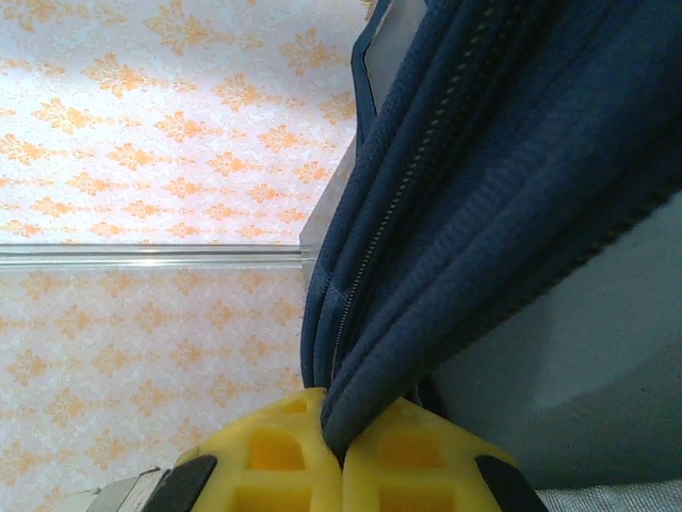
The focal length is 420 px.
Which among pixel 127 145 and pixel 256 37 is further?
pixel 127 145

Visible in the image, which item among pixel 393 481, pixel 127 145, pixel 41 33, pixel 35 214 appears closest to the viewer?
pixel 393 481

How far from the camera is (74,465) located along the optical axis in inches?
25.33

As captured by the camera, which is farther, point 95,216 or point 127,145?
point 95,216

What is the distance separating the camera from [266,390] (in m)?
0.78

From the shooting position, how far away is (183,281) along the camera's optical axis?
2.631 feet

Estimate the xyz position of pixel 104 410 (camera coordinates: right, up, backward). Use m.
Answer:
(-0.398, -0.261, -0.683)

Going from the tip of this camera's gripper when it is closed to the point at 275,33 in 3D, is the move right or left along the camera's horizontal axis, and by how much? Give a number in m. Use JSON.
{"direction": "left", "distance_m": 0.069}

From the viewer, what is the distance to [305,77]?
46.1 centimetres

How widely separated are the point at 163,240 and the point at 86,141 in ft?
0.97

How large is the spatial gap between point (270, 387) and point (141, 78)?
0.57 m

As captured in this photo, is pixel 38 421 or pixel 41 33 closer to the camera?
pixel 41 33

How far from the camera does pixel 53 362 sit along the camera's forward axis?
2.242 ft

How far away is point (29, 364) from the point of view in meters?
0.67

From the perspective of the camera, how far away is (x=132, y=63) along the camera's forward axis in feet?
1.36

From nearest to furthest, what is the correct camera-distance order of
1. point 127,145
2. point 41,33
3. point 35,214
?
point 41,33 → point 127,145 → point 35,214

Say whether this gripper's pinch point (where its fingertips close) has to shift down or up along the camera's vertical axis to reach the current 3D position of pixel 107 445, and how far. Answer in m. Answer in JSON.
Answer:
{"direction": "down", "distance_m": 0.276}

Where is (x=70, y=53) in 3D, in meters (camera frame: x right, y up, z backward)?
(-0.263, 0.190, -0.394)

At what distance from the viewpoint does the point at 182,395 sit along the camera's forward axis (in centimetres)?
73.0

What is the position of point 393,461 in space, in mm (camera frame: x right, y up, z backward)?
(8, -35, -69)

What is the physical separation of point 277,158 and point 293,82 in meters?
0.14

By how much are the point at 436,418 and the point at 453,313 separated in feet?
0.11

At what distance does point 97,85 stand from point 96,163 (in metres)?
0.15

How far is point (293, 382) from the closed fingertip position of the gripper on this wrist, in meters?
0.75

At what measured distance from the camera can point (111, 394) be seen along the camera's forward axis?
69.5 cm

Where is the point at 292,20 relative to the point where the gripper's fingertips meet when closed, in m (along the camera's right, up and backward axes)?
(-0.051, 0.256, -0.301)

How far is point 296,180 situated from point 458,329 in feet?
2.04
